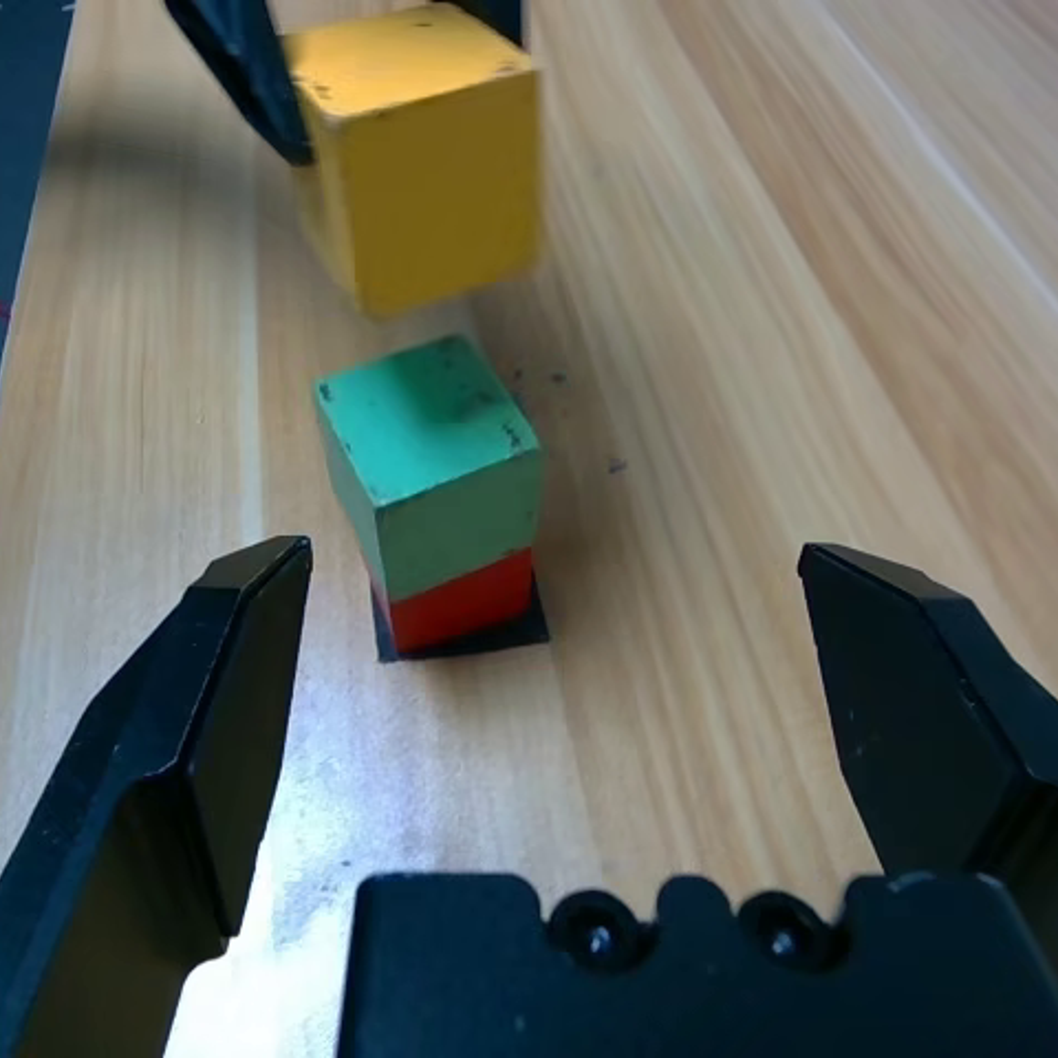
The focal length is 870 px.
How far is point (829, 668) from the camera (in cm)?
12.1
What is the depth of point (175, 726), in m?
0.084
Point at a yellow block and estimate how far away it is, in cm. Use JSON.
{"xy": [419, 100], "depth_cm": 14.9}
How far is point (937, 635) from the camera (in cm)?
9.7
